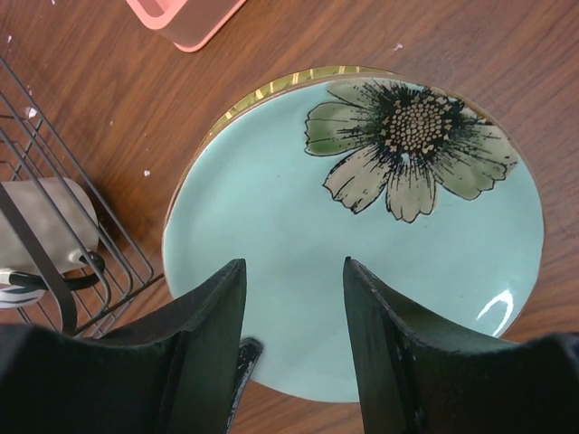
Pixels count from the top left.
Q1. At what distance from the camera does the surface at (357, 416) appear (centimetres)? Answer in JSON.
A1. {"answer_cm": 27.6}

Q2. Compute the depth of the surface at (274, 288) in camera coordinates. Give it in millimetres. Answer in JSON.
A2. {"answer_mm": 212}

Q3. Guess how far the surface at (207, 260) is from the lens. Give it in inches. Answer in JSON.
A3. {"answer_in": 7.7}

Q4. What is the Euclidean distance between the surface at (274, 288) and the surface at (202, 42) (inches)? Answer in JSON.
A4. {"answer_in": 7.8}

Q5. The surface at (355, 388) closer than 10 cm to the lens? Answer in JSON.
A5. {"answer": false}

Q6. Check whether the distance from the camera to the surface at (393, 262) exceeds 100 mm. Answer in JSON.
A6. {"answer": true}

